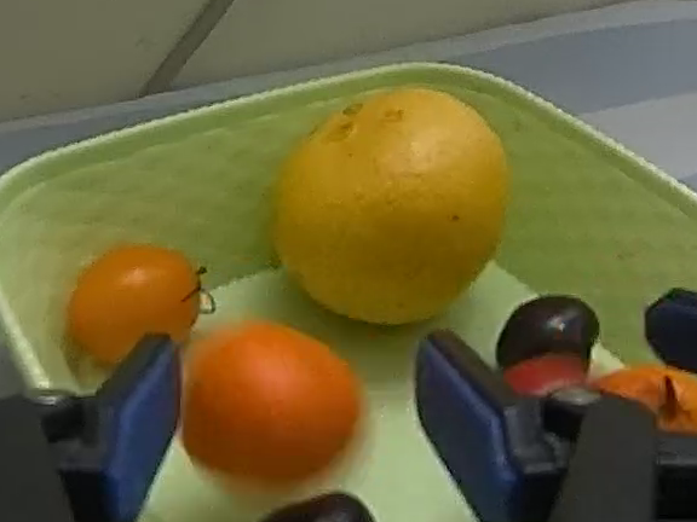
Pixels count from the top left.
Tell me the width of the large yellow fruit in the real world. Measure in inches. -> about 2.5 in
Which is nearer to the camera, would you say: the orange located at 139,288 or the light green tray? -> the orange
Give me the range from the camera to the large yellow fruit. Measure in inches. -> about 8.6 in
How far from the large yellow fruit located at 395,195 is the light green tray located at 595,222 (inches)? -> about 2.9 in
